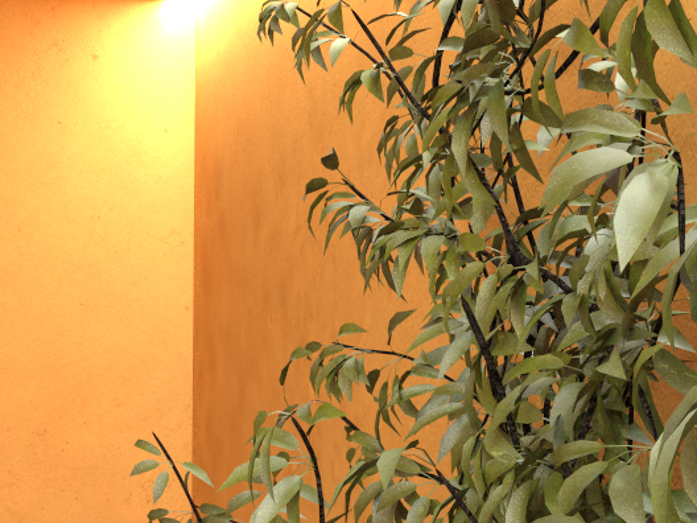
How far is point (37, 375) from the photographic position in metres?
4.58

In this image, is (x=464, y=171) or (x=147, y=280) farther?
(x=147, y=280)

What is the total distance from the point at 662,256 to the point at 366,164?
1.71m

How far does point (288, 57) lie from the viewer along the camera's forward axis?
337 cm

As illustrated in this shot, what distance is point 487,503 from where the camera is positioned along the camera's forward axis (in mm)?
1070

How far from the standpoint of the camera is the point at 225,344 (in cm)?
416

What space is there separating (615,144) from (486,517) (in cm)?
37

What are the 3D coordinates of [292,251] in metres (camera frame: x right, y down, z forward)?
(-0.16, -0.03, 3.29)

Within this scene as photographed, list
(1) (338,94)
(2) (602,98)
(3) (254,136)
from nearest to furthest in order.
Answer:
(2) (602,98) → (1) (338,94) → (3) (254,136)

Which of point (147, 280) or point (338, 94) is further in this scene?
point (147, 280)

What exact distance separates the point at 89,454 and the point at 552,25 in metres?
3.30

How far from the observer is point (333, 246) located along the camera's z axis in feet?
9.57

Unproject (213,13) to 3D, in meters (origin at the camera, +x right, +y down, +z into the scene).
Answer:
(-0.51, -0.94, 4.45)

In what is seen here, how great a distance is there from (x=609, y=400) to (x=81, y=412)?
380cm

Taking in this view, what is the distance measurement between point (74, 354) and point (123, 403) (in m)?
0.28

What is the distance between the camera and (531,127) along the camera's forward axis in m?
1.90

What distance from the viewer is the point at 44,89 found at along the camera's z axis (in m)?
4.62

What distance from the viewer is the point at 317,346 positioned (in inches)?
73.2

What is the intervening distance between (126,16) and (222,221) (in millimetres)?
1075

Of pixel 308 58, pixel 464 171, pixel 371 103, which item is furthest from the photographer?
pixel 371 103

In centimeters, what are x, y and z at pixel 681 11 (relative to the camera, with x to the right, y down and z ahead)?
(27, -20, 97)

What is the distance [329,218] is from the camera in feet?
9.69

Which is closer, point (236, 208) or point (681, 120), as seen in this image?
point (681, 120)
